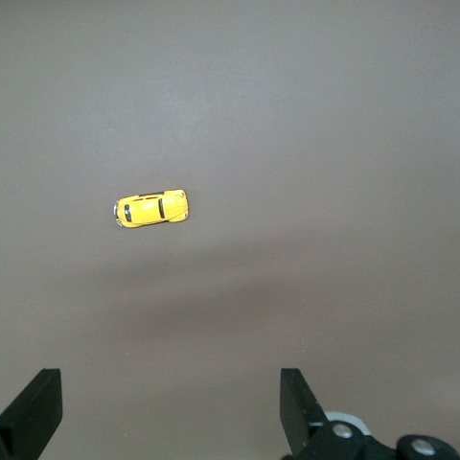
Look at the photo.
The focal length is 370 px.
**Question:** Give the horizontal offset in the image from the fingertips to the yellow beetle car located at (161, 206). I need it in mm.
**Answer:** left 40 mm

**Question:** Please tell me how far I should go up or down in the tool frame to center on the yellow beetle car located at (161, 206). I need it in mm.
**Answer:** up 69 mm

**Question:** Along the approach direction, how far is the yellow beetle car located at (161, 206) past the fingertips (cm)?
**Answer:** 38.6 cm

